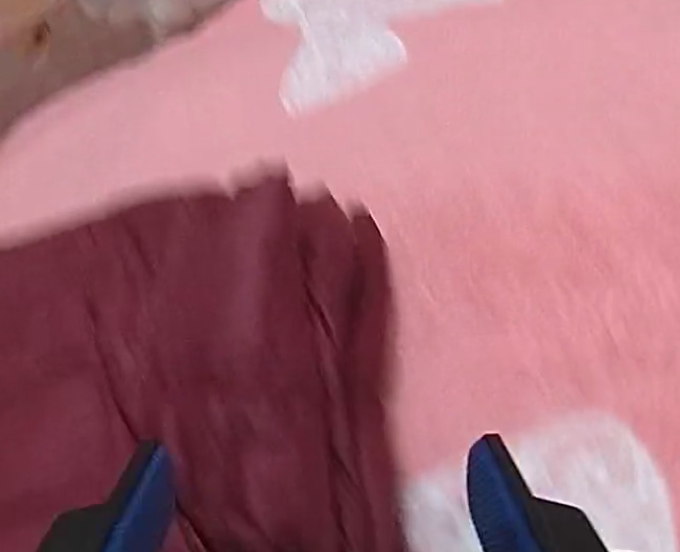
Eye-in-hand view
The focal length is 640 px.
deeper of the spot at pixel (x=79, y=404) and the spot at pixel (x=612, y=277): The spot at pixel (x=612, y=277).
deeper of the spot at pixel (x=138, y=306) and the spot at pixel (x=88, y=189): The spot at pixel (x=88, y=189).
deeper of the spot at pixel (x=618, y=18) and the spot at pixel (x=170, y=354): The spot at pixel (x=618, y=18).
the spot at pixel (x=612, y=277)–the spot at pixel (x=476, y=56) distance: 23.3 cm.
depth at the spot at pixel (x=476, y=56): 43.4 cm.
